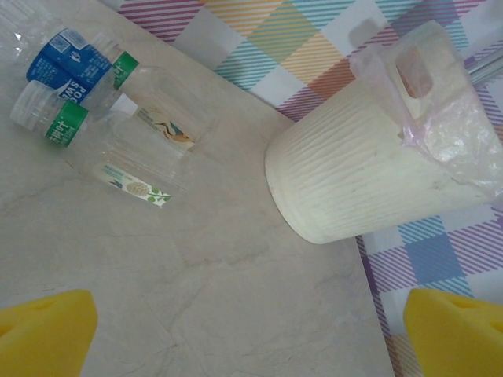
Question: Reading the objects left to right like words in a sentence, does the loose liner located at (464,150) come before or after the blue label located at (67,59)?
Answer: After

Question: Seen from the wrist camera, if a straight sideways move brings the gripper against the blue label located at (67,59), which side of the blue label located at (67,59), left or right, stays untouched?
Answer: Left

Question: If the left half of the photo were blacked out, could you still see the loose liner located at (464,150)?
Answer: Yes

